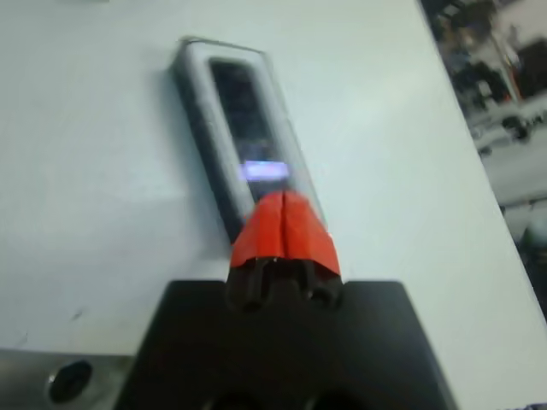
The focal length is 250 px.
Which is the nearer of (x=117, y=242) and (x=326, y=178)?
(x=117, y=242)

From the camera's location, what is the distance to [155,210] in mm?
107

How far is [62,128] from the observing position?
0.093 m

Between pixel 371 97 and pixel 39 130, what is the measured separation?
26.9 centimetres

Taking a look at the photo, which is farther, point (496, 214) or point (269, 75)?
point (496, 214)

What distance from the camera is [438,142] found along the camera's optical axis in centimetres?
36.1

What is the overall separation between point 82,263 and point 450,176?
41.6 centimetres

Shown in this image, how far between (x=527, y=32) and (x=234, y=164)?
15.120 ft

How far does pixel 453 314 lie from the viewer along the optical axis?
0.247 metres

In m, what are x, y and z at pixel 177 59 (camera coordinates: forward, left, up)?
(0.117, 0.048, 0.074)

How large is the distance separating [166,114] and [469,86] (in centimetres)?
435.4

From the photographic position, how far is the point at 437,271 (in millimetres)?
251

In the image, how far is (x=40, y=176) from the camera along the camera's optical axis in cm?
8.6

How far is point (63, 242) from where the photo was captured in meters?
0.086

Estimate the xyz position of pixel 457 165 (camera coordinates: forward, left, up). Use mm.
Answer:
(390, -270, 85)

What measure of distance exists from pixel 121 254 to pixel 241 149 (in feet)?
0.213

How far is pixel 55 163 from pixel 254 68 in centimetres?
9.9

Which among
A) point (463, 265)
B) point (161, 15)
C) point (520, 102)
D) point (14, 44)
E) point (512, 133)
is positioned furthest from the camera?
point (520, 102)

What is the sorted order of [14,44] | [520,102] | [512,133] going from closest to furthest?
[14,44] < [512,133] < [520,102]

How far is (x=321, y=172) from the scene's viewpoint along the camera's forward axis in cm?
18.3

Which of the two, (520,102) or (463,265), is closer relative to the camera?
(463,265)

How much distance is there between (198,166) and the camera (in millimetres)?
124

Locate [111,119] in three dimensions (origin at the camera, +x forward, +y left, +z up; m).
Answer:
(0.105, 0.070, 0.042)
